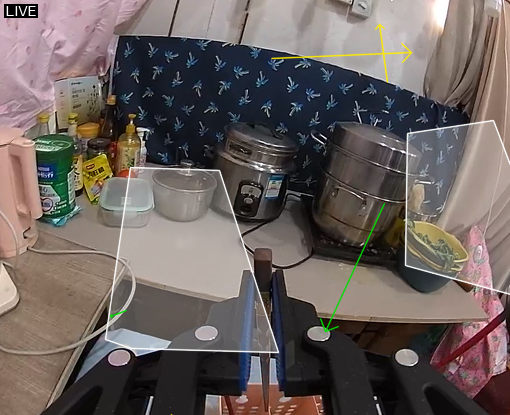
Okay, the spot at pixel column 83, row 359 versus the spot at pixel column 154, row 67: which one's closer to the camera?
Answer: Closer: the spot at pixel column 83, row 359
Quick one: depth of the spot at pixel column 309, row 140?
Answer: Depth: 1.036 m.
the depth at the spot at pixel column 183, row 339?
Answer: That's 0.074 m.
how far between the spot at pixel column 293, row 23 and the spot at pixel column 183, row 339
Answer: Approximately 1.158 m.
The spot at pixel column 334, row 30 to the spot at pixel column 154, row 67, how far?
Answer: approx 0.718 m
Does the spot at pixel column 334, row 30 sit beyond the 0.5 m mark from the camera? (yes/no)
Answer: yes
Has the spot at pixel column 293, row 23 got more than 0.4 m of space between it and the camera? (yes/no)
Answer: yes
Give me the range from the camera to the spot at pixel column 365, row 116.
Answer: Somewhere near 0.976 m.
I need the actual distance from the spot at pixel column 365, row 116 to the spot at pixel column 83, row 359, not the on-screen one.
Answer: That's roughly 1.117 m.
